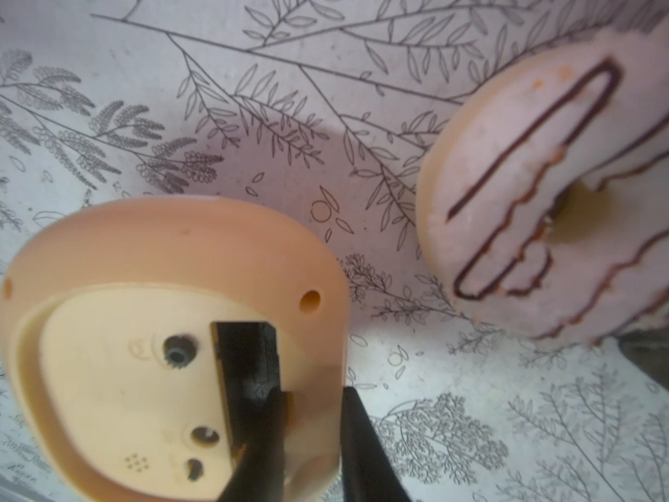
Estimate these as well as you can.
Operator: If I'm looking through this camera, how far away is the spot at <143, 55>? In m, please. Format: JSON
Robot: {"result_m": 0.086}
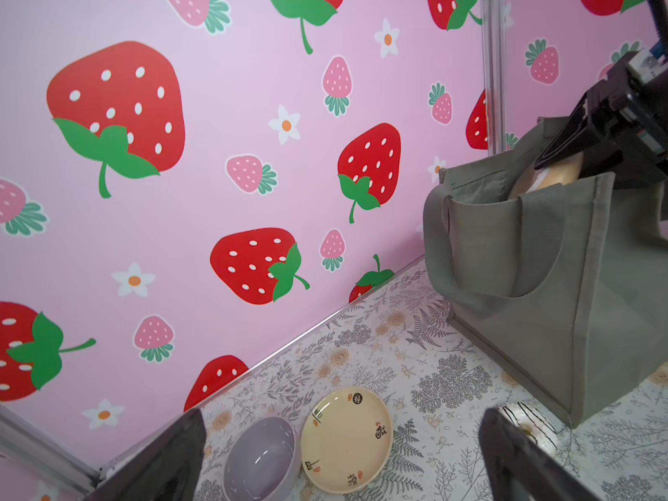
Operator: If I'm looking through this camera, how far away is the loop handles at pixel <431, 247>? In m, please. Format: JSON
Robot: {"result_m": 0.381}
